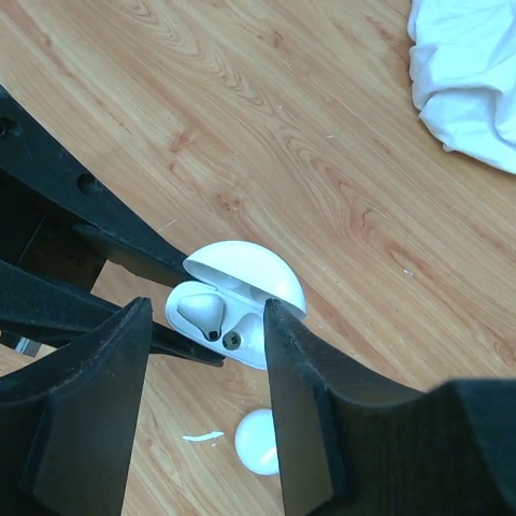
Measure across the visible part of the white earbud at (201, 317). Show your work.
True span ≈ 1.4 cm
Endpoints: (184, 317), (223, 317)
Span in pixels = 223 - 184 = 39 px
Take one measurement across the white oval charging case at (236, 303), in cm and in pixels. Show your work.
True span ≈ 4.1 cm
Endpoints: (214, 350), (264, 248)
Span in pixels = sqrt((264 - 214)^2 + (350 - 248)^2) = 114 px
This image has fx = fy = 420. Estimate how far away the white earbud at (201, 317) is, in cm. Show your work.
Distance = focal length * true span / span in pixels = 420 * 1.4 / 39 = 15.1 cm
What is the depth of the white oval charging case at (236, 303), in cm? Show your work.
Distance = focal length * true span / span in pixels = 420 * 4.1 / 114 = 15.1 cm
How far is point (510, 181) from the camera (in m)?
0.437
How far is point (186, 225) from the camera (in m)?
0.412
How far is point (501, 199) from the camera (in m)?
0.430
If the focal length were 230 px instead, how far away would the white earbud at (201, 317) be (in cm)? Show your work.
Distance = focal length * true span / span in pixels = 230 * 1.4 / 39 = 8.3 cm
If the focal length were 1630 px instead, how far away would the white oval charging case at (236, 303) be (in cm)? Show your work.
Distance = focal length * true span / span in pixels = 1630 * 4.1 / 114 = 58.6 cm
